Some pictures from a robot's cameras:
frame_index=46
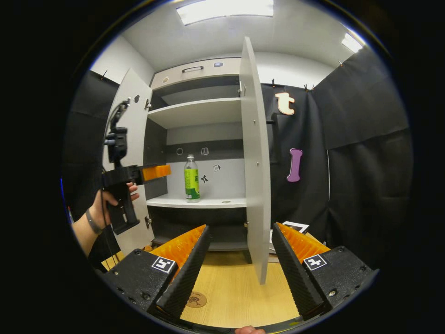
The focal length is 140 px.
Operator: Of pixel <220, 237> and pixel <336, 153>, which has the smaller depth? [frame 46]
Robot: pixel <220, 237>
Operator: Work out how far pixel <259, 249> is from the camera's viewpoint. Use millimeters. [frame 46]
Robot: 262 mm
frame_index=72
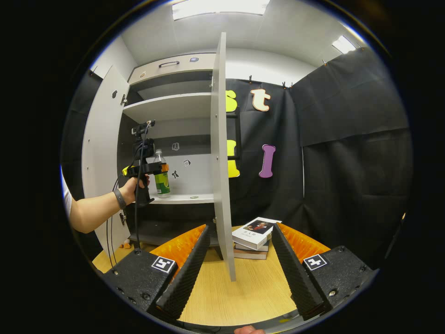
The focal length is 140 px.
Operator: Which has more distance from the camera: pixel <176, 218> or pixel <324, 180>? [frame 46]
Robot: pixel <324, 180>
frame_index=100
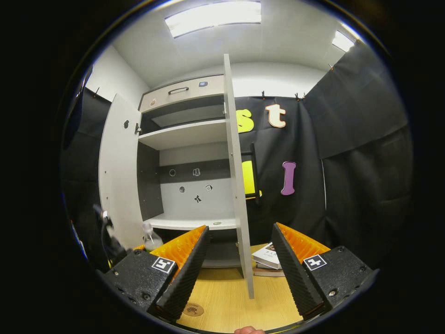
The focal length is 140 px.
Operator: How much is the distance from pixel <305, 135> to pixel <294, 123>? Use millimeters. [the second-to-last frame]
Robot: 176 mm
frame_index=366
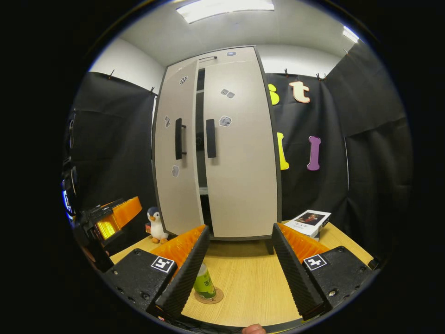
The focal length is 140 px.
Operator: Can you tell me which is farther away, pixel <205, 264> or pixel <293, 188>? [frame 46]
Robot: pixel <293, 188>
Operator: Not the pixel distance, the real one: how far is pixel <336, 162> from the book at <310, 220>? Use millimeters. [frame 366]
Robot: 691 mm
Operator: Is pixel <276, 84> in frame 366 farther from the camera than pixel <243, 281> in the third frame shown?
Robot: yes
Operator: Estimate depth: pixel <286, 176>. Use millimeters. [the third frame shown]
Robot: 992 mm
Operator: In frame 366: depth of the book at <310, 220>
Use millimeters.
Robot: 480 mm
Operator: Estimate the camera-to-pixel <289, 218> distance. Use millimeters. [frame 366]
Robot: 898 mm
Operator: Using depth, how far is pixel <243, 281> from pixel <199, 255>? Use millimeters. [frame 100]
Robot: 543 mm
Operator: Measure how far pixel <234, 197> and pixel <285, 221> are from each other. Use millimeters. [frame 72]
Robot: 550 mm
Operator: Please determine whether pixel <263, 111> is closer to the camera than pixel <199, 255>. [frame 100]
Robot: no
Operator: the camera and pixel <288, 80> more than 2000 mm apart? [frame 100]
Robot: no
